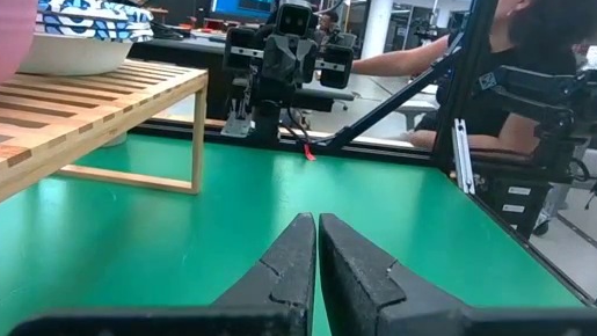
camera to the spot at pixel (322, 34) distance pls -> It's roughly 570 mm from the lens.
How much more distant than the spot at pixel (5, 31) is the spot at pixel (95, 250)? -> I'd say 175 mm.
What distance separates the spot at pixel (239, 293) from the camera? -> Close to 62 mm.
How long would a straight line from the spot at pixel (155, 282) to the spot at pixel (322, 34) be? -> I get 419 mm.
